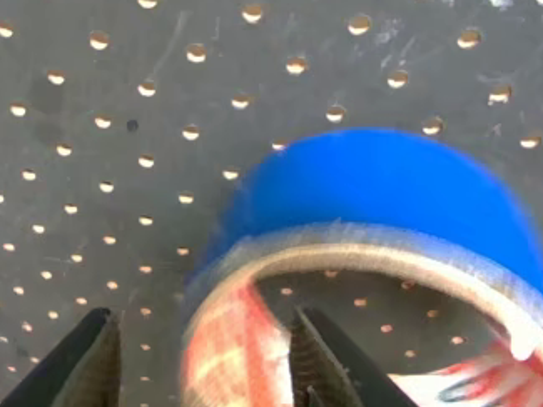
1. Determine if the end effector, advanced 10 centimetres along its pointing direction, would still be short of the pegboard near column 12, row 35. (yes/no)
no
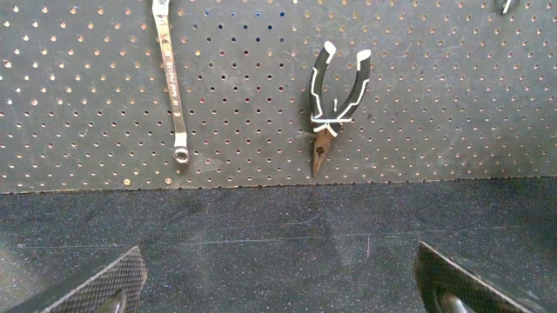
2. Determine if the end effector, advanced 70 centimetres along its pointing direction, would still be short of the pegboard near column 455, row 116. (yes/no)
no
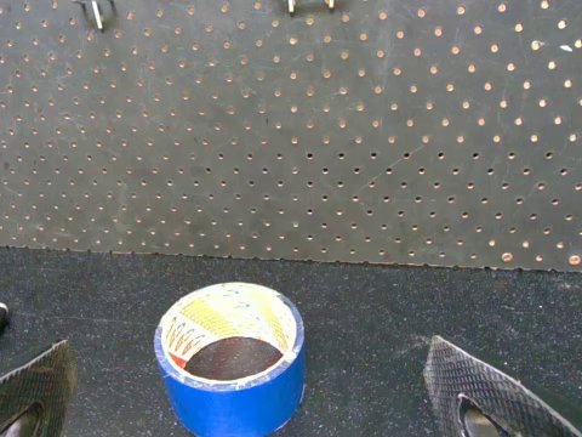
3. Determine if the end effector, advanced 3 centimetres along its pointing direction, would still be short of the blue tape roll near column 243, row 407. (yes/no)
yes
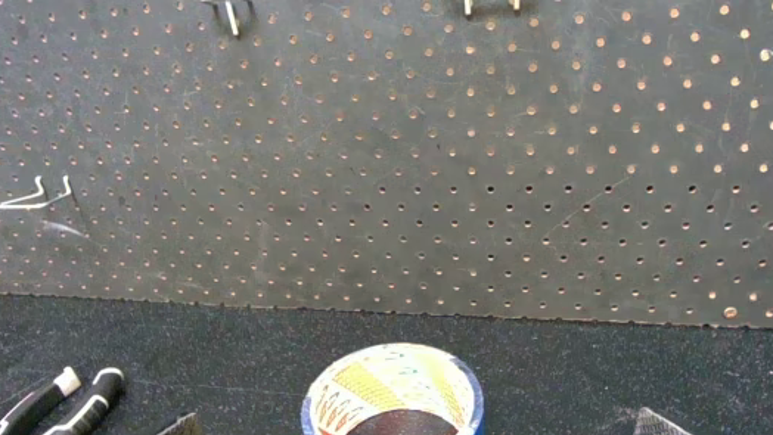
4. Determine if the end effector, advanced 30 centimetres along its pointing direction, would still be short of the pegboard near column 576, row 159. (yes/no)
no
